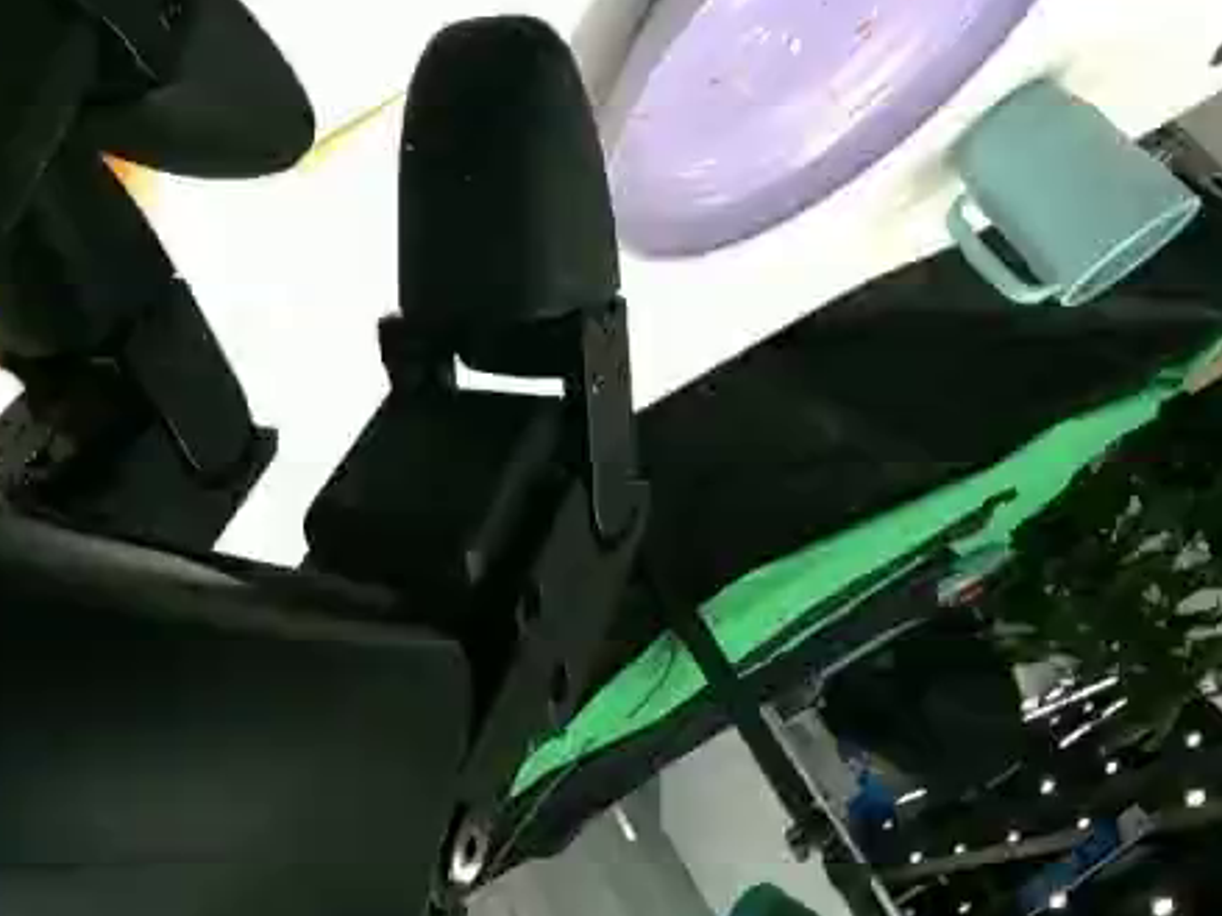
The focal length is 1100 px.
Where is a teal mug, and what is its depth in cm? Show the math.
Location: (1078, 199)
Opposite edges: (976, 123), (1127, 274)
Apparent size = sqrt((1127 - 976)^2 + (274 - 123)^2) = 214 px
True size ≈ 10.8 cm
Depth = focal length * true size / apparent size = 1100 * 10.8 / 214 = 55.5 cm
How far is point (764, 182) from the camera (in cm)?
43.4
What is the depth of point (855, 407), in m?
0.92
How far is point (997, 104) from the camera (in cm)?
53.5
